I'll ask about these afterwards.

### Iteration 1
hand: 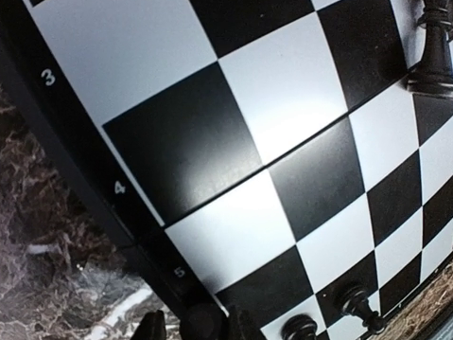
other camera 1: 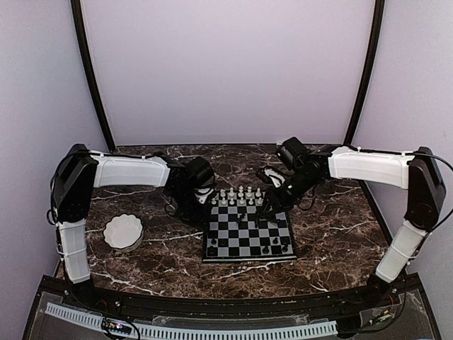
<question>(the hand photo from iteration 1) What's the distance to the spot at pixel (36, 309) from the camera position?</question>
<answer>0.098 metres</answer>

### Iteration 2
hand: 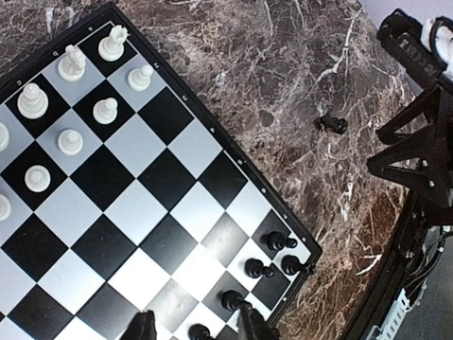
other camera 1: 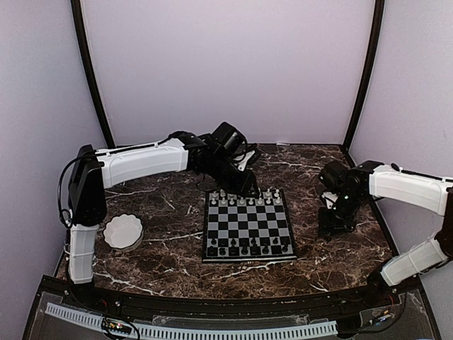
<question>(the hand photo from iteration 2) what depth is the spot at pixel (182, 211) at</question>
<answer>0.224 metres</answer>
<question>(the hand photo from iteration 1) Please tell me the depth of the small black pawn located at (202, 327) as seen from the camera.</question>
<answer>0.088 metres</answer>
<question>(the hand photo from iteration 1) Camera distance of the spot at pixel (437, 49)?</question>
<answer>0.090 metres</answer>
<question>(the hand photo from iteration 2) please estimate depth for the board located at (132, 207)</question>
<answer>0.205 metres</answer>
